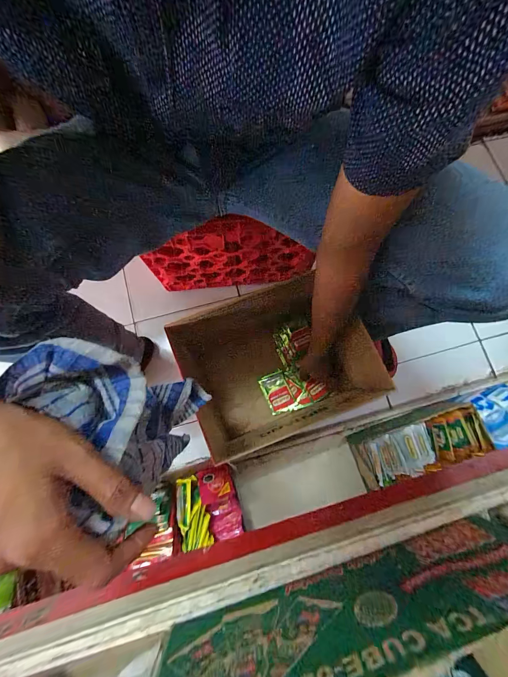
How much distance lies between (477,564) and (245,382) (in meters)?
0.588

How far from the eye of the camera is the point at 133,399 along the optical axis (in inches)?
9.51

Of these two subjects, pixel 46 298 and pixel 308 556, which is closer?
pixel 308 556

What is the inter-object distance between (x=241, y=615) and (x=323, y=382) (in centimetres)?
53.7

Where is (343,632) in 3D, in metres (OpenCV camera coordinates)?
(0.051, 0.166, 0.155)

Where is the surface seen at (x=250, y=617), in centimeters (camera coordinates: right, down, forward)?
(-0.2, 18.5, 18.3)

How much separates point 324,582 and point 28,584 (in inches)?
20.88

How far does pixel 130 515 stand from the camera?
0.184 metres

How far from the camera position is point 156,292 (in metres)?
0.769

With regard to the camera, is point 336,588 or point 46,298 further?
point 46,298

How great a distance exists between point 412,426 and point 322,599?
47.0cm

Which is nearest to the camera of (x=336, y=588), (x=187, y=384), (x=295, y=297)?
(x=336, y=588)

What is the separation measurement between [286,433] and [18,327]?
15.49 inches

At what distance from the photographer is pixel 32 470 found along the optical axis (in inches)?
6.40

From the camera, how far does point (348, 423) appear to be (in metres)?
0.644

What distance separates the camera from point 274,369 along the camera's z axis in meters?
0.729

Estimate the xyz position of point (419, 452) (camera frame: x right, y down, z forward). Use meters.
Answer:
(0.331, 0.229, 0.551)

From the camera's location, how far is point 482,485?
0.760ft

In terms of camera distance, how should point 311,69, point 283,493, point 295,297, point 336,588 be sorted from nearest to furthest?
1. point 336,588
2. point 311,69
3. point 283,493
4. point 295,297

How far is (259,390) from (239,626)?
548mm

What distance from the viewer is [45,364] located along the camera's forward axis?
0.730 feet

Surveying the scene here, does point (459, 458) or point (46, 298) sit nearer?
point (46, 298)

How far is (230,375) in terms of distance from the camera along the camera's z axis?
74.5 cm
